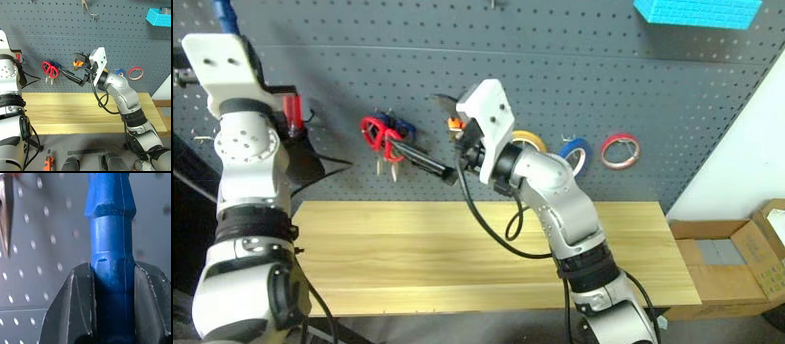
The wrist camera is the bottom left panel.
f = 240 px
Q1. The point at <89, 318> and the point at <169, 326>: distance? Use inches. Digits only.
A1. 0.8

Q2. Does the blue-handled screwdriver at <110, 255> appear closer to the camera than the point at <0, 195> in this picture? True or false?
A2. True

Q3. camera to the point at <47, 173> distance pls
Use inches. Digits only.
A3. 7.9

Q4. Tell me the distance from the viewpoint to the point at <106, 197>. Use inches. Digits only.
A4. 3.7

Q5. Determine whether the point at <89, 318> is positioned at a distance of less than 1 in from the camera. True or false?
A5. False

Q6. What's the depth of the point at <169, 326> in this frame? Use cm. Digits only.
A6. 6.3

